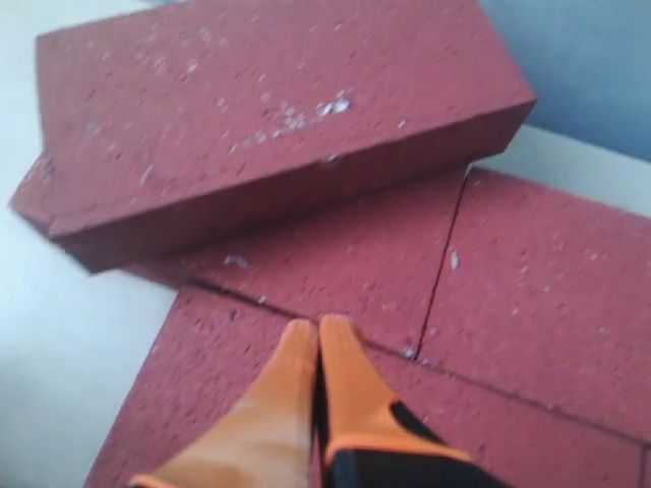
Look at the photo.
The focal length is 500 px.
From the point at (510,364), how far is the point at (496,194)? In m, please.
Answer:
About 0.096 m.
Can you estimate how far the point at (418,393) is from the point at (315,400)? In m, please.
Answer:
Just about 0.162 m.
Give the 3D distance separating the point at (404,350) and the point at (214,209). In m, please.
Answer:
Estimated: 0.117 m.
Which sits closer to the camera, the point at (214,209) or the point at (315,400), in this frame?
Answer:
That would be the point at (315,400).
